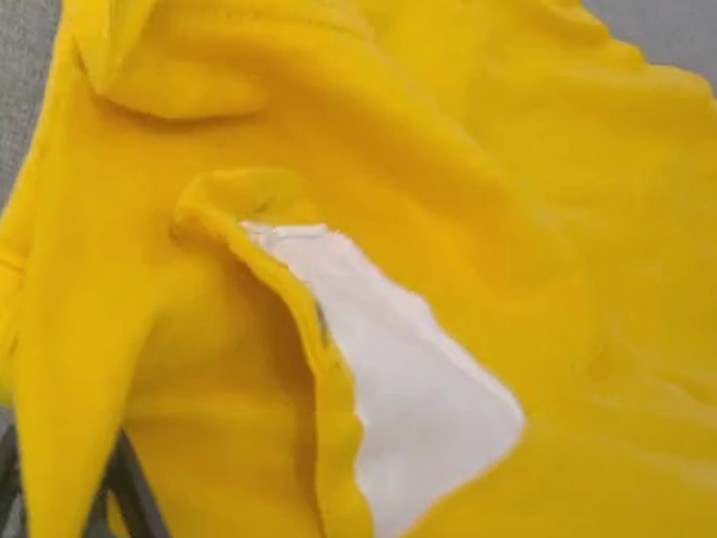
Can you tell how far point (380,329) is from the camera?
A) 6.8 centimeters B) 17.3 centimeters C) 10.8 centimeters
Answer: B) 17.3 centimeters
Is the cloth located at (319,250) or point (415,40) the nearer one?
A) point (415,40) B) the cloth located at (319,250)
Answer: B) the cloth located at (319,250)
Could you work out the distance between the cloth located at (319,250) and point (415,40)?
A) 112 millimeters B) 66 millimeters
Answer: A) 112 millimeters
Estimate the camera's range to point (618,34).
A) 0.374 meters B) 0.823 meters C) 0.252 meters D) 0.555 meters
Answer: A) 0.374 meters
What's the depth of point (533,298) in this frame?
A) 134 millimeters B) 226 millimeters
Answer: B) 226 millimeters
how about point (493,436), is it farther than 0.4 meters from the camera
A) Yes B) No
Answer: B) No
